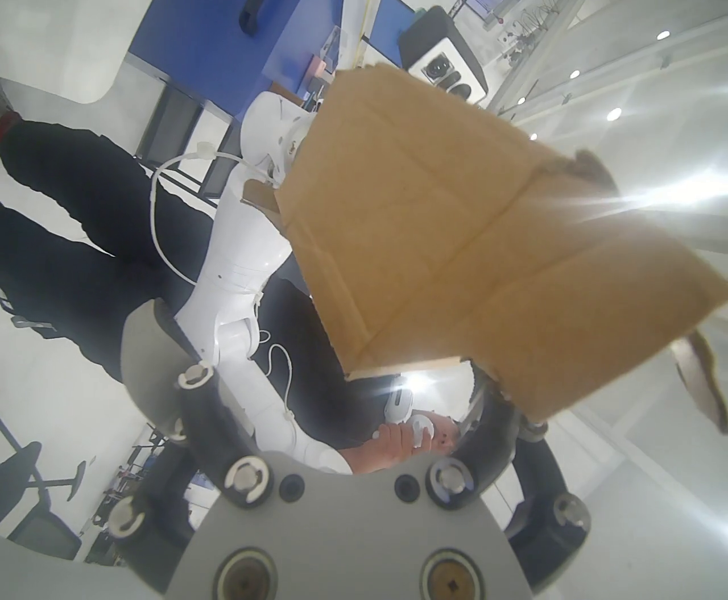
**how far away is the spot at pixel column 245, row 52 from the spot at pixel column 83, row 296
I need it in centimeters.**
Approx. 58.6 centimeters

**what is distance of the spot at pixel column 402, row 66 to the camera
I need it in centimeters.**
Approx. 17.8 centimeters

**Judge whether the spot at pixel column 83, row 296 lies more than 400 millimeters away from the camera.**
Yes

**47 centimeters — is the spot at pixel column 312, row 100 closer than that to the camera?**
No

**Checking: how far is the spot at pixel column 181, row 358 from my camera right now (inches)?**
Approx. 3.4 inches

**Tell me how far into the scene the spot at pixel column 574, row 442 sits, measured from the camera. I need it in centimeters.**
Approx. 462.2 centimeters

